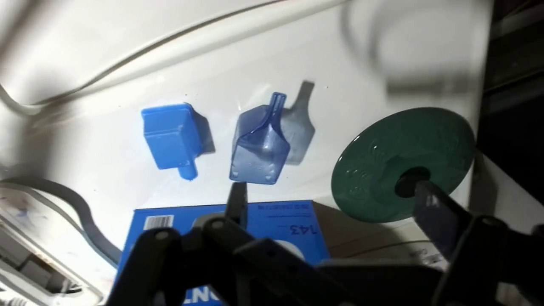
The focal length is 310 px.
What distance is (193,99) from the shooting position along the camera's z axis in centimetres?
39.6

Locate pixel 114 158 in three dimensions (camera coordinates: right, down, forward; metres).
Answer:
(-0.220, 0.005, 0.431)

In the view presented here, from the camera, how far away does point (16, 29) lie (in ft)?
1.16

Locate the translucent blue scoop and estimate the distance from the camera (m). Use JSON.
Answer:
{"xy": [260, 149], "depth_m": 0.371}

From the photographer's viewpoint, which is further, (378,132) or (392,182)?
(392,182)

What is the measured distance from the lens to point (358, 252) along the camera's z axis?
2.033 feet

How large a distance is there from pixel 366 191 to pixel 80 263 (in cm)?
50.1

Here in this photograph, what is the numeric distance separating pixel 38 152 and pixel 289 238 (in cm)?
35.9

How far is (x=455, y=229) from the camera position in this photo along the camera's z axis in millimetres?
126

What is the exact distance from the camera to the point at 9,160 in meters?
0.41

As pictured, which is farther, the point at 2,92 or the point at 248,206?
the point at 248,206

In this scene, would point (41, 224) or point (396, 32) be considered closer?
point (396, 32)

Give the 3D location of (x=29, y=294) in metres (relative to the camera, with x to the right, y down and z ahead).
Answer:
(-0.452, 0.258, 0.577)

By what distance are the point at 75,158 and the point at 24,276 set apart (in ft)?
1.06

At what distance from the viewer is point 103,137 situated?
0.41 metres

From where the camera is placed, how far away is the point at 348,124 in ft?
1.49

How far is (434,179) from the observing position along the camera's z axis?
0.53 metres

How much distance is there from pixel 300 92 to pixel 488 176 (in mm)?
906
